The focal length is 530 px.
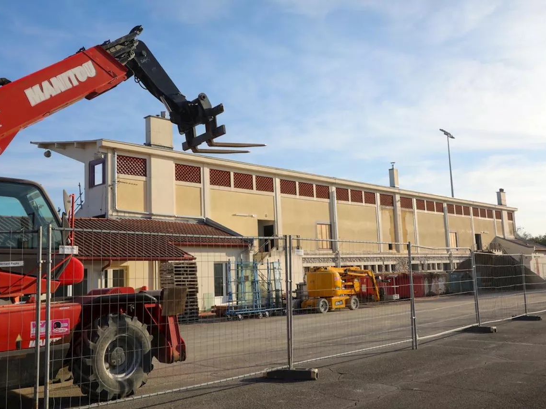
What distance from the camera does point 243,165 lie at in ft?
102

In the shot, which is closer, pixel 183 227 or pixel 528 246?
pixel 183 227

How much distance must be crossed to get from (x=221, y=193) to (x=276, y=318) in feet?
61.3

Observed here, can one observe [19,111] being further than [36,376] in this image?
Yes

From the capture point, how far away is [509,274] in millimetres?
18082

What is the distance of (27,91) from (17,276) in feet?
8.03

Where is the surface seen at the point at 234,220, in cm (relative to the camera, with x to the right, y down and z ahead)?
(-218, 93, 3017)

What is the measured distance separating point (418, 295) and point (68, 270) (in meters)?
20.9

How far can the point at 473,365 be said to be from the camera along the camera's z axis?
8388 millimetres

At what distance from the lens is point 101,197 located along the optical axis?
25.0 meters

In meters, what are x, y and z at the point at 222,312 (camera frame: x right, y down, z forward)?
(-0.96, 2.06, 10.11)

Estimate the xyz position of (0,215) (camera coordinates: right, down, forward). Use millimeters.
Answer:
(-3298, 134, 6458)

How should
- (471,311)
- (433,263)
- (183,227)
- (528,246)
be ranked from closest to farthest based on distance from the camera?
(471,311) → (183,227) → (433,263) → (528,246)

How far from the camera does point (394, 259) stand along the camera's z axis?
4013 cm

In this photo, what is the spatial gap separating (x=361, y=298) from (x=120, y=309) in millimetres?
12447

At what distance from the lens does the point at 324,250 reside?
34.5m

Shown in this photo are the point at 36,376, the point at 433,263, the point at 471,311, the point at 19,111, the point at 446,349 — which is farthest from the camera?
the point at 433,263

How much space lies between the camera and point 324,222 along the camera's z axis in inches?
1412

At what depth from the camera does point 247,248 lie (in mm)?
26300

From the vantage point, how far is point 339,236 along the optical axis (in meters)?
36.3

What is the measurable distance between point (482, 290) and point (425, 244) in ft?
100

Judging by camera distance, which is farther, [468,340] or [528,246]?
[528,246]

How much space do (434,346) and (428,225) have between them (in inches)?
1432
